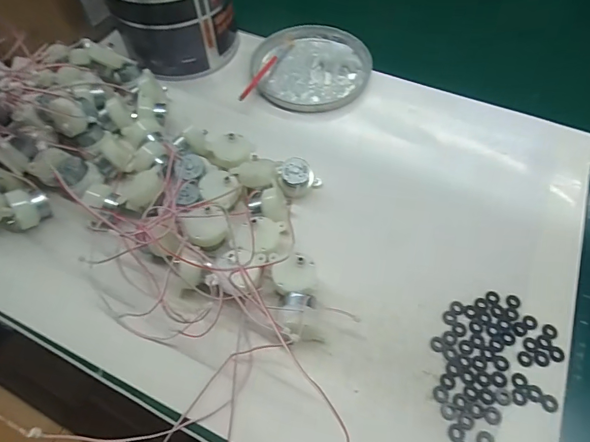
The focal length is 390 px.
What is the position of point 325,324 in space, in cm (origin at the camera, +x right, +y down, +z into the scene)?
(2.3, 7.6, 28.9)

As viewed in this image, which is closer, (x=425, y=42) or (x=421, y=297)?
(x=421, y=297)

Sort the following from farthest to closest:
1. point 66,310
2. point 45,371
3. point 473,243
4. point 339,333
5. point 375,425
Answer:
point 45,371, point 66,310, point 473,243, point 339,333, point 375,425

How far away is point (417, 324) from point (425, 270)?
0.152ft

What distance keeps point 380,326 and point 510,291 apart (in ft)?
0.348

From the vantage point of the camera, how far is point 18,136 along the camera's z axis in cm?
33.7

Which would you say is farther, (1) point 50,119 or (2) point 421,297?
(1) point 50,119

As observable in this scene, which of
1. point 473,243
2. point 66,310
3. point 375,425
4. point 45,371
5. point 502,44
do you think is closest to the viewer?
point 375,425

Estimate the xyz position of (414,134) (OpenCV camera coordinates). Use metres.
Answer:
(0.120, -0.087, 0.392)

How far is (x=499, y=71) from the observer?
2.994ft

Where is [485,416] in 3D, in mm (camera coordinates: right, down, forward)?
(124, 127, 252)

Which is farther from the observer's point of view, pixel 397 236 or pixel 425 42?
pixel 425 42

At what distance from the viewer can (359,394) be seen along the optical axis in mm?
262

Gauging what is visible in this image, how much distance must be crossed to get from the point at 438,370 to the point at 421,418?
0.114ft

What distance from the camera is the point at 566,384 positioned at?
0.862ft

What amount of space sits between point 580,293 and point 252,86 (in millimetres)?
344

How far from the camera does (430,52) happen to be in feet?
3.211

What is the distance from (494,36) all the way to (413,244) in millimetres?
811

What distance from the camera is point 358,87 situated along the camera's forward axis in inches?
16.66

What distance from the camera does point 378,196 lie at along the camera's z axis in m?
0.357

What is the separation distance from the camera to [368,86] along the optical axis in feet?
1.389

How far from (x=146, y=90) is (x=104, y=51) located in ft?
0.189

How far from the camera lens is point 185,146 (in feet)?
1.159
